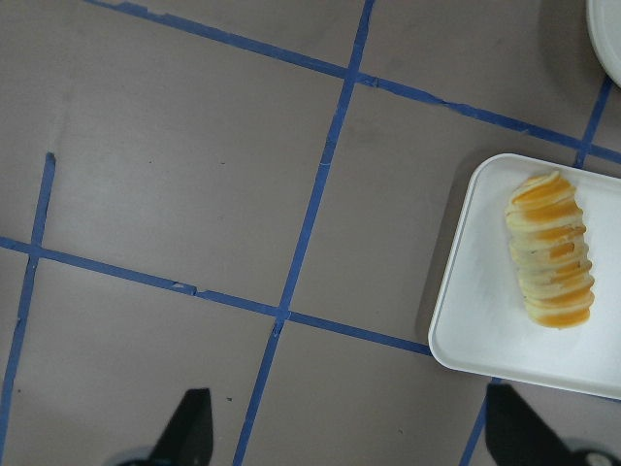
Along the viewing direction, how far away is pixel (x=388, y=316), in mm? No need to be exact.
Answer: about 458 millimetres
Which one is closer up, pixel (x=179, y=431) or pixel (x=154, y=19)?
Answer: pixel (x=179, y=431)
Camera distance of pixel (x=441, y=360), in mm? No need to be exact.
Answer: about 456 millimetres
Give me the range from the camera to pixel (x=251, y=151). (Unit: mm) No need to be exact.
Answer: about 423 millimetres
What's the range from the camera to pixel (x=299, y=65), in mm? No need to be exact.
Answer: about 411 millimetres
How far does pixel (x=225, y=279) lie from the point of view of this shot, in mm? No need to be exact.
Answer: about 444 millimetres
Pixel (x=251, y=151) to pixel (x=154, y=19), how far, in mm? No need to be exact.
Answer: about 143 millimetres
